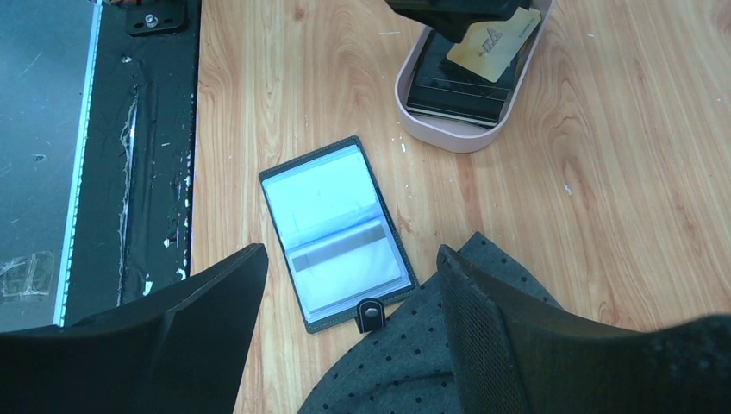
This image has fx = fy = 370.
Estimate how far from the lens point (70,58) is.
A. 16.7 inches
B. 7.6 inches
A
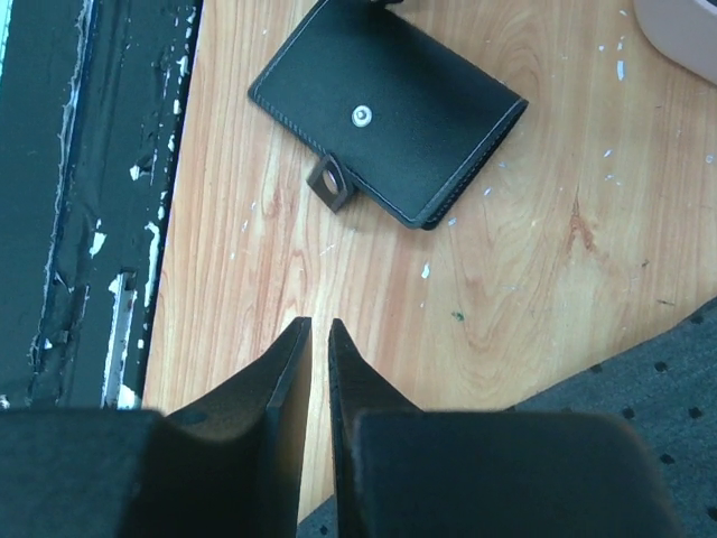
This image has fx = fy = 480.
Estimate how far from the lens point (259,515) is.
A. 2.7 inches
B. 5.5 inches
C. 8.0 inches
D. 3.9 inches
A
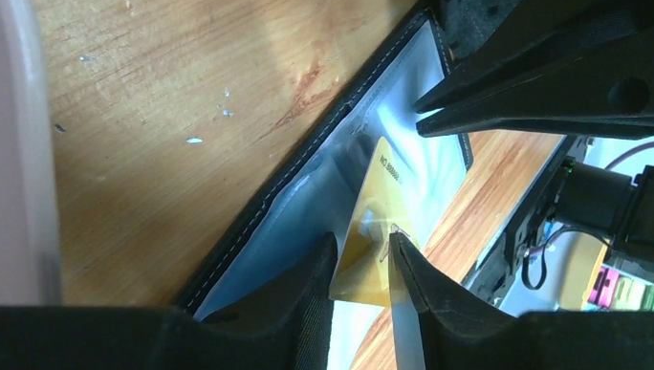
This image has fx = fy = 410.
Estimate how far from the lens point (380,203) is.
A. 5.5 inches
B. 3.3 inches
A
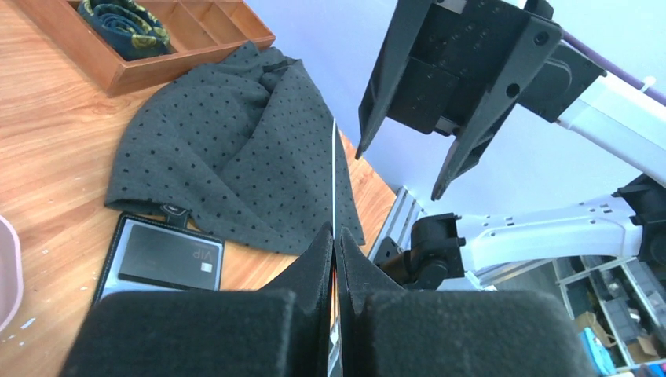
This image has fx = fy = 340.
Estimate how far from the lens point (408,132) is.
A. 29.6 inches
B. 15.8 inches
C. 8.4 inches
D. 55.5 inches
A
